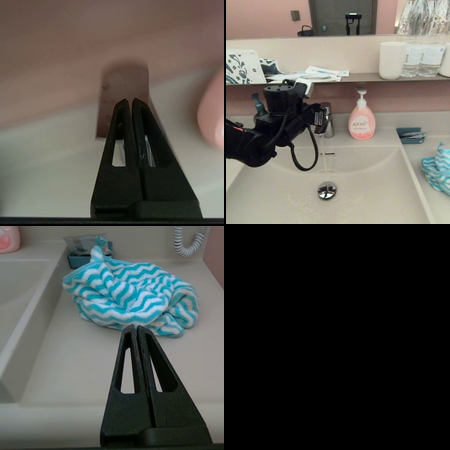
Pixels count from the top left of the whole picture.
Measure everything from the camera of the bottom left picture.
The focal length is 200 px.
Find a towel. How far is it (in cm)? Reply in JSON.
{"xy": [132, 294], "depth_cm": 30.9}
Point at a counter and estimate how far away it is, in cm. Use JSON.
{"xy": [79, 366], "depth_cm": 32.0}
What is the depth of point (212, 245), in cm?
52.6
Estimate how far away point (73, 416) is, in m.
0.262
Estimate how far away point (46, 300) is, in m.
0.373
